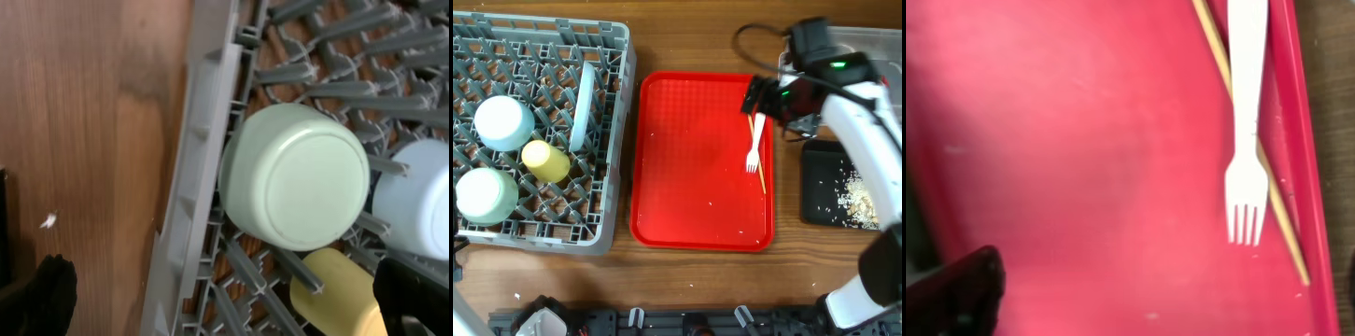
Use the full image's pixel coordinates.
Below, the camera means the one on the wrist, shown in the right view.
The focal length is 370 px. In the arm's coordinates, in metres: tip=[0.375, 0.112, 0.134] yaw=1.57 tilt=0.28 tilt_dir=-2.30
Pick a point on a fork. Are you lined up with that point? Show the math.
Fork: at (1245, 106)
Going straight down, the gripper lands at: (1225, 127)
Offset right in the image ≈ 0.012 m
Offset up in the image ≈ 0.017 m
Image right, in the arm's axes = (cos(yaw), sin(yaw)) = (cos(1.57), sin(1.57)) = (0.001, 1.000)
Image up, in the arm's axes = (-sin(yaw), cos(yaw)) = (-1.000, 0.001)
Move = offset right × image right + offset up × image up = 0.012 × (0.001, 1.000) + 0.017 × (-1.000, 0.001) = (-0.017, 0.012) m
New position = tip + move = (0.375, 0.112) + (-0.017, 0.012) = (0.358, 0.124) m
Distance to move = √((-0.017)² + 0.012²) = 0.021 m
Lined up (within 0.02 m)? 0.021 ≥ 0.02, so no
